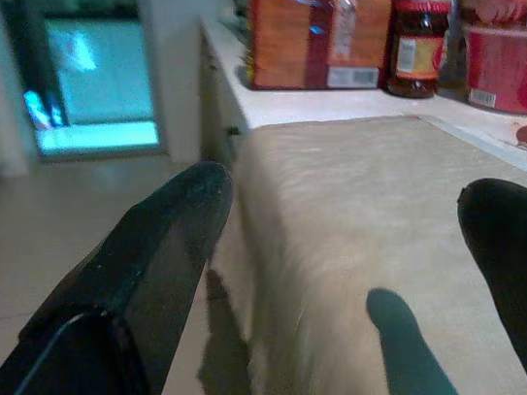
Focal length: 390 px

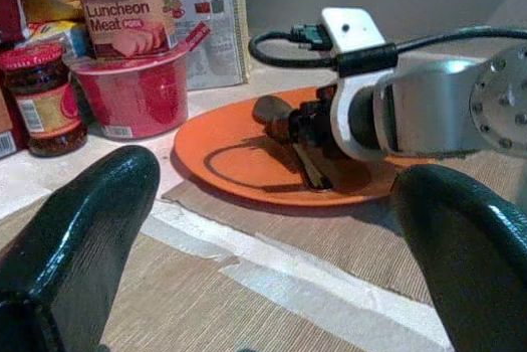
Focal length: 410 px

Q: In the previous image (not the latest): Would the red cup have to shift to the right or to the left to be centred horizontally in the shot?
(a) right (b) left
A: b
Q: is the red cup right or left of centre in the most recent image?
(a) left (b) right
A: a
